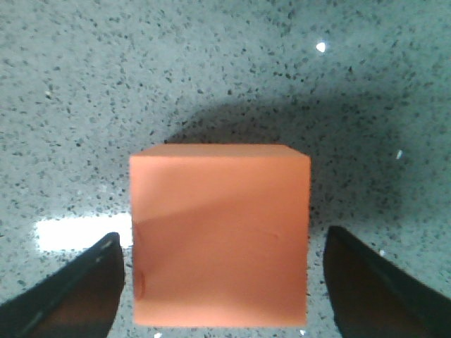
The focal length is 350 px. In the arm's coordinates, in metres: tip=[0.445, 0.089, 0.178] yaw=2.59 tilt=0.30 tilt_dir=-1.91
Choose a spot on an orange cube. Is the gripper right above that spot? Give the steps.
Orange cube: pixel (220, 210)
Going straight down, the gripper lands at: (232, 253)
Offset right in the picture ≈ -0.004 m
Offset up in the picture ≈ 0.015 m
Picture right, in the arm's axes = (cos(yaw), sin(yaw)) = (cos(2.59), sin(2.59)) = (-0.852, 0.524)
Picture up, in the arm's axes = (-sin(yaw), cos(yaw)) = (-0.524, -0.852)
Move = offset right × picture right + offset up × picture up = -0.004 × (-0.852, 0.524) + 0.015 × (-0.524, -0.852) = (-0.004, -0.015) m
New position = tip + move = (0.445, 0.089) + (-0.004, -0.015) = (0.441, 0.074) m
Length of the move = √((-0.004)² + (-0.015)²) = 0.016 m
Lined up (within 0.02 m)? 0.016 < 0.02, so yes
